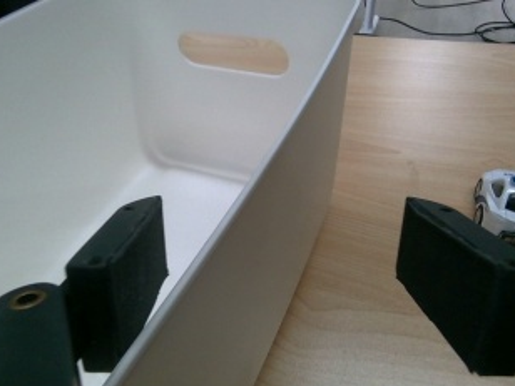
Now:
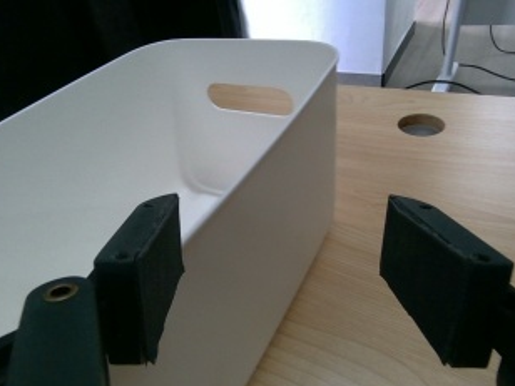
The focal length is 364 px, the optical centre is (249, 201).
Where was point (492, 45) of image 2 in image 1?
[409, 0]
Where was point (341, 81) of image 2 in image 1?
hidden
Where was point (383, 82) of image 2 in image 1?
hidden
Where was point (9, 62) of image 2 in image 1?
out of view
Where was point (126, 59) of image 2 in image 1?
out of view
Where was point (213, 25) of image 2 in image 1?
out of view
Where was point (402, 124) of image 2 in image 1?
hidden
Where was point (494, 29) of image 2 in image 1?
out of view
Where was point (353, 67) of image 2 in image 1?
hidden
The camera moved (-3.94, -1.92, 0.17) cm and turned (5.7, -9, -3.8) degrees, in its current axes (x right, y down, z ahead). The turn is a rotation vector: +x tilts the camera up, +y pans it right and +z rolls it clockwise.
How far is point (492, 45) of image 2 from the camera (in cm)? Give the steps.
Match in image 1: (409, 0)
Lens distortion: small
Corrected for the turn = (409, 0) rotated by (-5.7, 9, 3.8) degrees = (486, 43)
Shift in x = 486 - 492 = -6 px, too small to triangulate
Depth ≈ 191.5 cm
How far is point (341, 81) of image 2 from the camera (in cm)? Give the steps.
Match in image 1: hidden, so can't triangulate
Depth ≈ 185.2 cm
